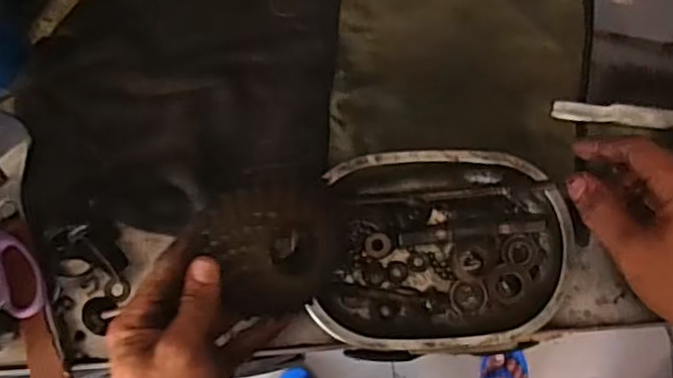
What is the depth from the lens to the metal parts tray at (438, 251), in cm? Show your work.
Edges: (306, 307), (555, 305)
Real span parallel to the image plane ~ 20.3 cm
Span in the image = sqrt((555 - 306)**2 + (307 - 305)**2) = 249 px
Focal length ~ 680 px
Depth = focal length * real span / span in the image = 680 * 20.3 / 249 = 55.4 cm
